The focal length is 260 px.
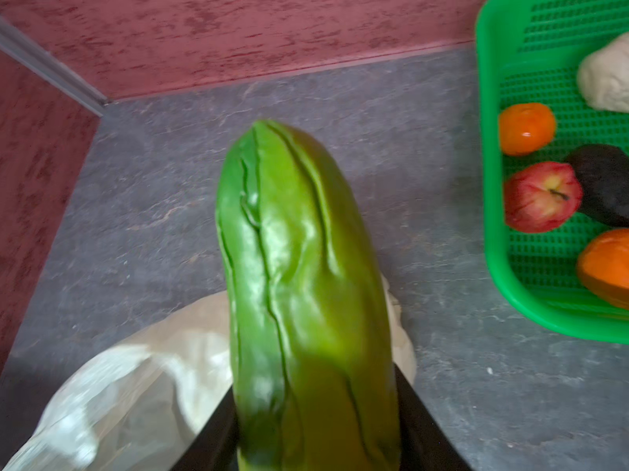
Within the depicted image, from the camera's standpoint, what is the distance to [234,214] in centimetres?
6.7

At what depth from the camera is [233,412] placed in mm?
69

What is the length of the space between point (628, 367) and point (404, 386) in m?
0.356

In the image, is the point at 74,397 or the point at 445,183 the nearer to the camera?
the point at 74,397

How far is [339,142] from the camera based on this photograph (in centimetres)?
43.3

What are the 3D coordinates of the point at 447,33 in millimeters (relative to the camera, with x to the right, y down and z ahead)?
(216, -307, 420)

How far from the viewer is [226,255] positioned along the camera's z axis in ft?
0.228

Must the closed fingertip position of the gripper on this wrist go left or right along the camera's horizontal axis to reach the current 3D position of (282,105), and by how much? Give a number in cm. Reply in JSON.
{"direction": "left", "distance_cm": 5.9}

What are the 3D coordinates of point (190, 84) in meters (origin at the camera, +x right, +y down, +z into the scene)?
(-0.279, -0.320, 0.592)

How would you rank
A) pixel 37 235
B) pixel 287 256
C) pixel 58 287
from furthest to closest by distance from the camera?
pixel 37 235 > pixel 58 287 > pixel 287 256

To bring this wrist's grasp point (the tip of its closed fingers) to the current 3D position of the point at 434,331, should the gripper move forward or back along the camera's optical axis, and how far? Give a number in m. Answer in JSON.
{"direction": "forward", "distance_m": 0.226}

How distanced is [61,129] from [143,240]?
41.0cm

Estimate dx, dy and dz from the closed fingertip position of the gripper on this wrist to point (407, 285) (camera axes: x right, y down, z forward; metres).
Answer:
(0.122, 0.012, 0.249)

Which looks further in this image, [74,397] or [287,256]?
[74,397]

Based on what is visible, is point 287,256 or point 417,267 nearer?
point 287,256

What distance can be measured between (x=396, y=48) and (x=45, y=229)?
0.848m

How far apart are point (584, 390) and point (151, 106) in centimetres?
85.4

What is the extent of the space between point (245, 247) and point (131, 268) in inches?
21.37

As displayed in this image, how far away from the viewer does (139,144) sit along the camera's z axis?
590 millimetres

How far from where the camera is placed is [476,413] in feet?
0.948

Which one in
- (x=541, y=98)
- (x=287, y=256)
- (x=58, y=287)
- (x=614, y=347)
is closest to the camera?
(x=287, y=256)

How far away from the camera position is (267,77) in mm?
525

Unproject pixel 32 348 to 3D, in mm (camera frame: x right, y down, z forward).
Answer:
(-547, 205, 519)

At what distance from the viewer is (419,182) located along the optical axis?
37.5 cm

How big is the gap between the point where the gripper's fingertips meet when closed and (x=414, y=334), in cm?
27.1

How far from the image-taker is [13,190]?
57.1 centimetres

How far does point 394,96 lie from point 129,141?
0.583 meters
